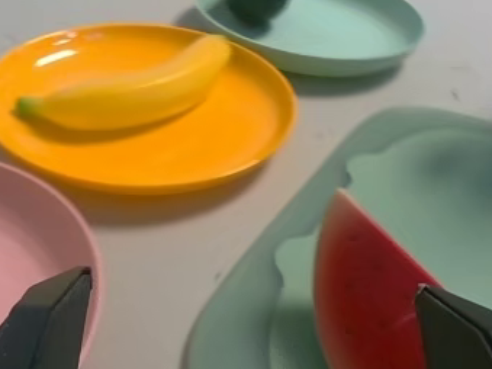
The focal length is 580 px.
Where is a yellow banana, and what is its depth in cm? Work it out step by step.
Location: (134, 98)
Opposite edges: (121, 73), (138, 124)
Span in the image = √((138 - 121)² + (124 - 73)²) = 54 px
True span ≈ 3.1 cm
Depth = focal length · true span / span in the image = 580 · 3.1 / 54 = 33.3 cm
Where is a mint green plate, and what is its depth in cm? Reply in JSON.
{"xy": [343, 25], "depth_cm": 48.9}
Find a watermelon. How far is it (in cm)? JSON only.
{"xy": [369, 279], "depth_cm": 20.1}
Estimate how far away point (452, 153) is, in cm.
36.2
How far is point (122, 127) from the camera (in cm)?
34.7
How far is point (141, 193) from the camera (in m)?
0.29
